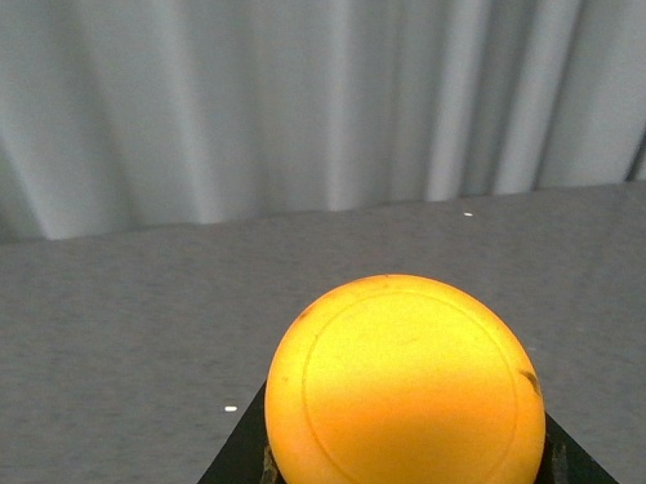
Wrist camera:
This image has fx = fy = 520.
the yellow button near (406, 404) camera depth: 66 millimetres
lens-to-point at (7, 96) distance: 440 millimetres
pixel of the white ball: no white ball visible
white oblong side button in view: no
